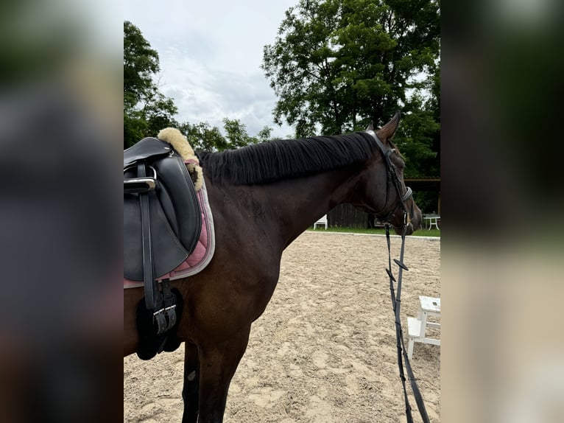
distance camera the pink saddle pad near [199, 250]
In feet, please.
=> 4.0 ft.
